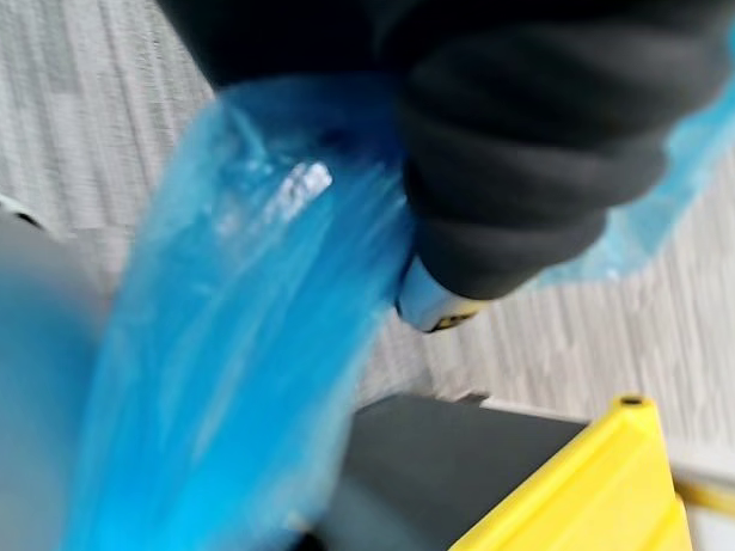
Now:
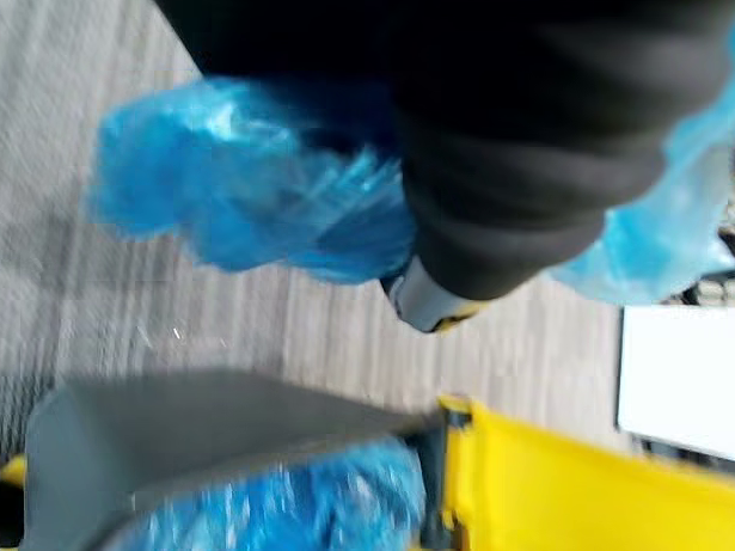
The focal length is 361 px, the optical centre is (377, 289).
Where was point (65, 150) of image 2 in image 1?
hidden
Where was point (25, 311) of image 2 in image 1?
hidden
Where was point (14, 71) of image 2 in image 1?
hidden
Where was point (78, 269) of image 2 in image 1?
hidden
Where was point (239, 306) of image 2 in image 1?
[387, 341]
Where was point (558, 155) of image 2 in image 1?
on the gripper
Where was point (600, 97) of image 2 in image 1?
on the gripper
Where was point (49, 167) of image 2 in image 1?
hidden
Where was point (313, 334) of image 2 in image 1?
[447, 341]
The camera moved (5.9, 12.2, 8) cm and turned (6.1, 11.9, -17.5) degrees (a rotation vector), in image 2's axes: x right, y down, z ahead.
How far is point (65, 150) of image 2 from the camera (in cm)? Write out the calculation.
Match in image 1: hidden, so can't triangulate
Estimated depth ~ 43.0 cm
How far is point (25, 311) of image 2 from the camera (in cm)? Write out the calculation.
Match in image 1: hidden, so can't triangulate
Estimated depth ~ 40.4 cm
